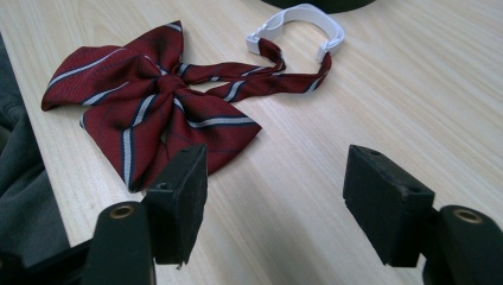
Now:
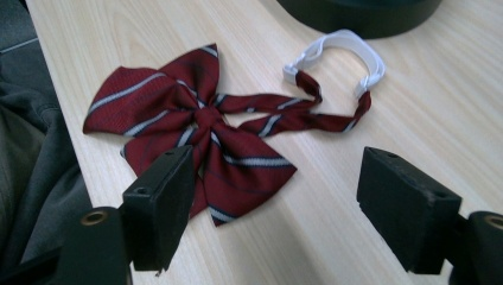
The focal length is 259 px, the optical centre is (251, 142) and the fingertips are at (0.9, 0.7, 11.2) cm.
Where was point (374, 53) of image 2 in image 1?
[332, 21]
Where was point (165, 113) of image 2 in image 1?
[127, 83]
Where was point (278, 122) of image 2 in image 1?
[242, 87]
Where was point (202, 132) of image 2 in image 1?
[164, 97]
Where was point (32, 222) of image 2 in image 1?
out of view
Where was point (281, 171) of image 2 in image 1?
[246, 129]
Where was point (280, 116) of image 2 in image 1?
[244, 81]
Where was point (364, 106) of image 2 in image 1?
[325, 66]
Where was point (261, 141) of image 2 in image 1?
[226, 104]
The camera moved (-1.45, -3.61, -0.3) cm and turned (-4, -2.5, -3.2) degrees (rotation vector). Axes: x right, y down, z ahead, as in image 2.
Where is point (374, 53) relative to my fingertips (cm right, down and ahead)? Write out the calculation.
Match in image 1: (332, 21)
Lens distortion: small
Without the rotation = (332, 21) rotated by (4, 2.5, 3.2) degrees = (355, 1)
Shift in y = 1 - 53 = -52 px
Pixels from centre = 1 - 142 = -141 px
Depth = (focal length * move down - pixels from centre * move ahead) / shift = (259 * (-3.61) - (-141) * (-0.3)) / (-52) = (-934.99 - 42.3) / (-52) = -977.29 / (-52) = 18.8 cm
Right of the camera = (x - centre x) * depth / focal length = (374 - 251) * 18.8 / 259 = 8.9 cm
Down from the camera = (y - centre y) * depth / focal length = (53 - 142) * 18.8 / 259 = -6.5 cm
From the fingertips = (right, down, depth) - fingertips = (8.9, -6.5, 18.8) - (0.9, 0.7, 11.2) = (8.0, -7.2, 7.6) cm
Between the fingers? no
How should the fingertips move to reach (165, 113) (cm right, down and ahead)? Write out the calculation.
Match in image 1: (127, 83)
Lens distortion: small
Without the rotation = (127, 83) rotated by (4, 2.5, 3.2) degrees = (142, 58)
Shift in y = 58 - 113 = -55 px
Pixels from centre = 58 - 142 = -84 px
Depth = (focal length * move down - pixels from centre * move ahead) / shift = (259 * (-3.61) - (-84) * (-0.3)) / (-55) = (-934.99 - 25.2) / (-55) = -960.19 / (-55) = 17.5 cm
Right of the camera = (x - centre x) * depth / focal length = (165 - 251) * 17.5 / 259 = -5.8 cm
Down from the camera = (y - centre y) * depth / focal length = (113 - 142) * 17.5 / 259 = -2.0 cm
From the fingertips = (right, down, depth) - fingertips = (-5.8, -2.0, 17.5) - (0.9, 0.7, 11.2) = (-6.7, -2.7, 6.3) cm
Between the fingers? no
